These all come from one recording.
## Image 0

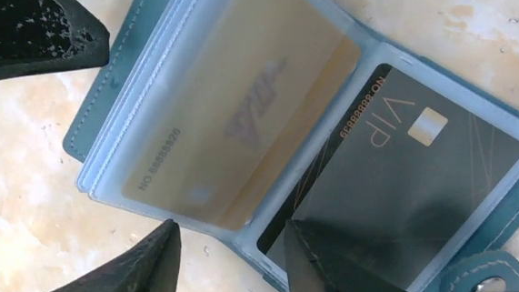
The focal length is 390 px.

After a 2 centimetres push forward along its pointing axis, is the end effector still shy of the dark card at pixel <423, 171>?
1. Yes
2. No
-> 2
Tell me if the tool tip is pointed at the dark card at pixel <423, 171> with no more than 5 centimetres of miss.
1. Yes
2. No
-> 2
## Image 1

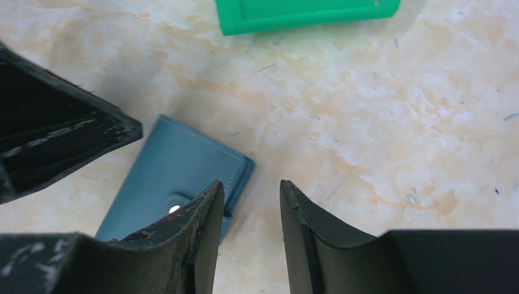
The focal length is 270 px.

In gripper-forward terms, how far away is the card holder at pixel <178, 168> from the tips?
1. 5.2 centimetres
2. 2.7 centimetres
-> 2
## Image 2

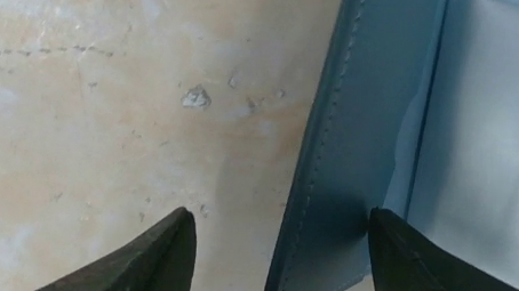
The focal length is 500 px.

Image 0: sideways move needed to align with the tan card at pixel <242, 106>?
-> Right by 0.3 centimetres.
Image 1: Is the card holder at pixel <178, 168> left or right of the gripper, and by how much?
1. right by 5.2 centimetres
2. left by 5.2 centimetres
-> 2
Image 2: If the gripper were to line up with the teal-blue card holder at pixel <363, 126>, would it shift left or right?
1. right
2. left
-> 1
